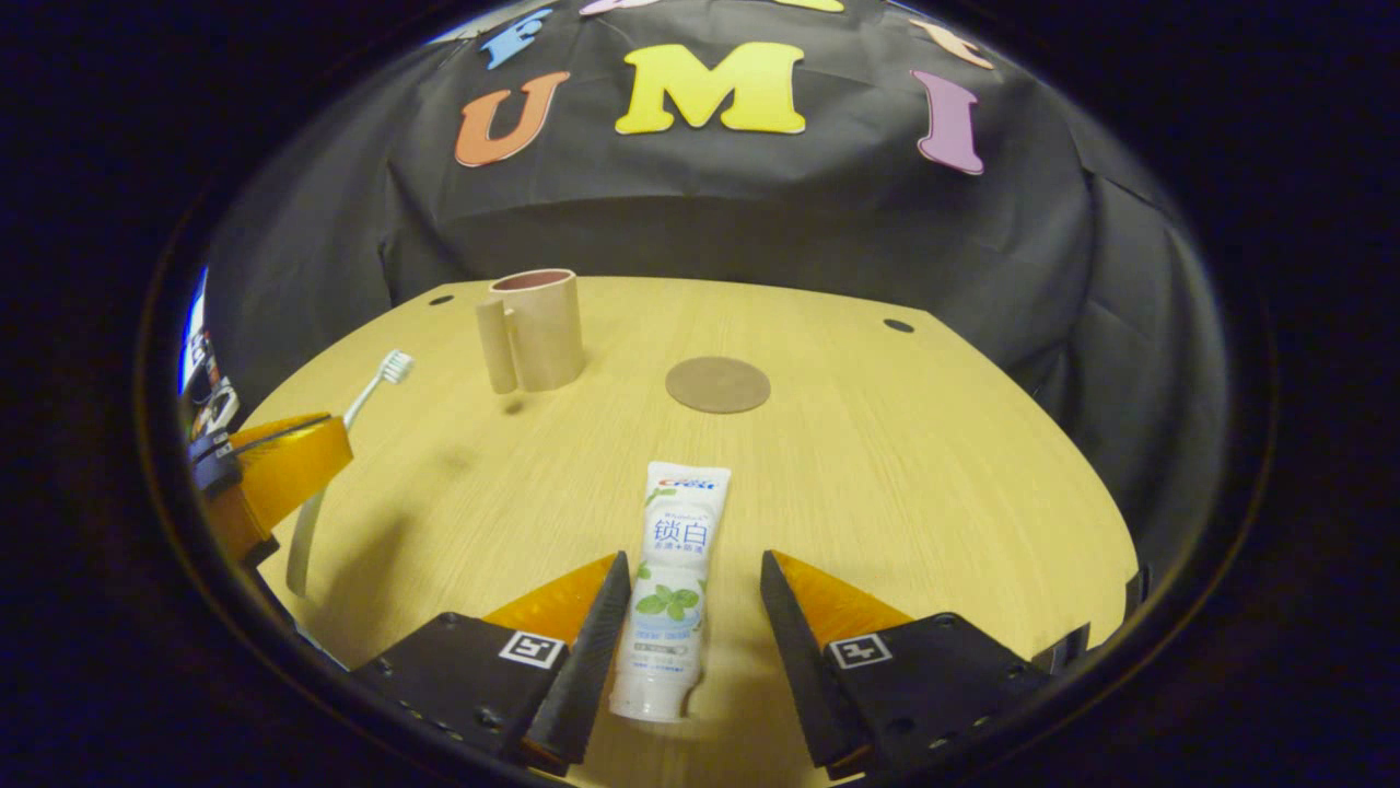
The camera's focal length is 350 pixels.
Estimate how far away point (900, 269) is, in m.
0.55
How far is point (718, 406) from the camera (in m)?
0.29
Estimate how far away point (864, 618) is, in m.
0.08
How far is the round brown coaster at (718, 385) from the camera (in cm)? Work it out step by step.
Real size ≈ 9.7 cm
Edge pixels: (665, 385), (770, 385)
Size in the image = 770 − 665 = 105 px
Distance from the camera = focal length × real size ÷ size in the image = 350 × 9.7 ÷ 105 = 32.3 cm
